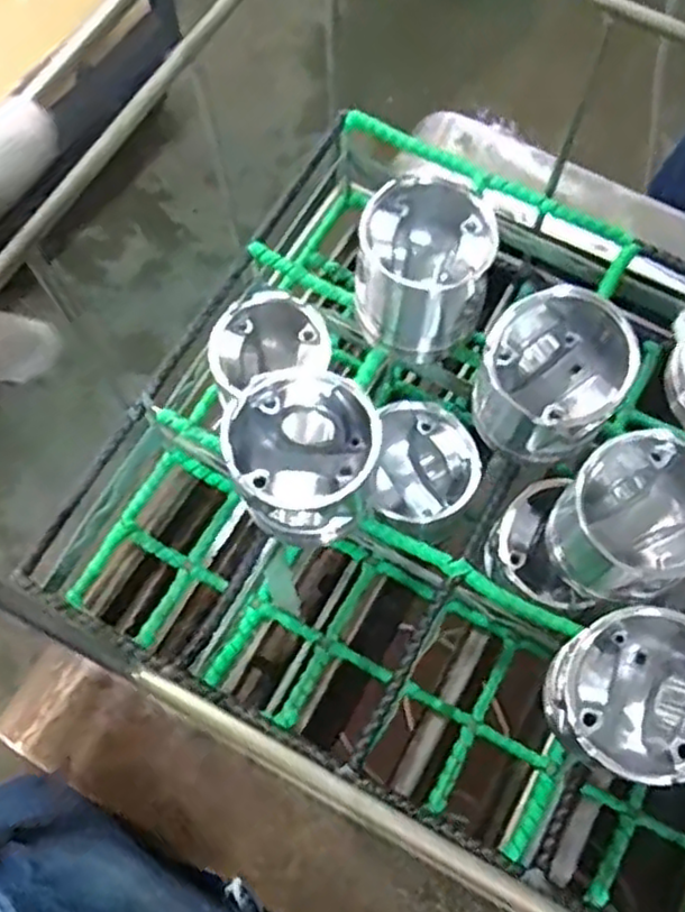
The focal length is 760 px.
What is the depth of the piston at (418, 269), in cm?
54.6
